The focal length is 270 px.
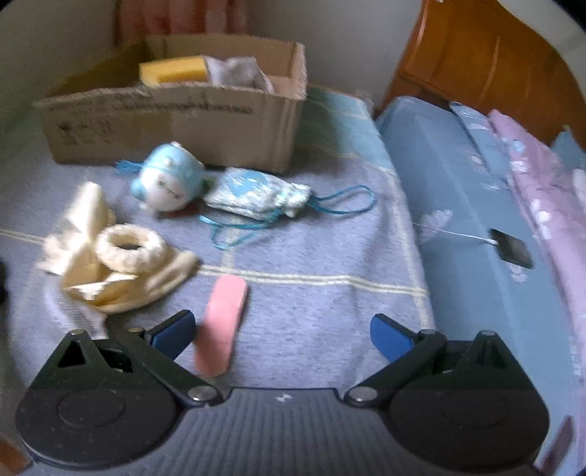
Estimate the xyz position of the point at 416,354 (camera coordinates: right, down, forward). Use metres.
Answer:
(0.041, 0.032, 0.072)

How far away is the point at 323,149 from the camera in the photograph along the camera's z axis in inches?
10.72

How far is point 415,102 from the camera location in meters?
0.77

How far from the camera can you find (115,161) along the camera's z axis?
208 millimetres

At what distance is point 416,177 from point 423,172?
33 mm

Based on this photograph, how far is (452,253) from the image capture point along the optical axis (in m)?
0.53

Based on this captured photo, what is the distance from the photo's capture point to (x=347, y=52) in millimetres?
857

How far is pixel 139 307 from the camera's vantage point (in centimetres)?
15.0

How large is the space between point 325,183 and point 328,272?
92 millimetres

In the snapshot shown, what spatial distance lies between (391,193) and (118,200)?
0.831 ft

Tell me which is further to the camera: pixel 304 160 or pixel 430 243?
pixel 430 243

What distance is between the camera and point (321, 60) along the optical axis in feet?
2.93

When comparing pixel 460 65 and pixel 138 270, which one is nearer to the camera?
pixel 138 270

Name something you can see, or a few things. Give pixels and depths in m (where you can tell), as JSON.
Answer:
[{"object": "pink strip", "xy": [221, 322], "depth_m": 0.156}, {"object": "cream scrunchie", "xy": [129, 247]}, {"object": "blue-and-white plush toy", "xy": [168, 181], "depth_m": 0.167}, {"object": "phone", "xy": [511, 249], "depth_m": 0.436}, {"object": "patterned drawstring pouch", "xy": [256, 196], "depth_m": 0.192}]

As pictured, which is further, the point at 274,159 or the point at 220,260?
the point at 274,159

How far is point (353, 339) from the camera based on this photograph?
0.16 m

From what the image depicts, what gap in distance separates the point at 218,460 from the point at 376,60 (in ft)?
4.06

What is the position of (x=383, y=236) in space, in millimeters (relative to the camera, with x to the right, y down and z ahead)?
(85, -12, 220)
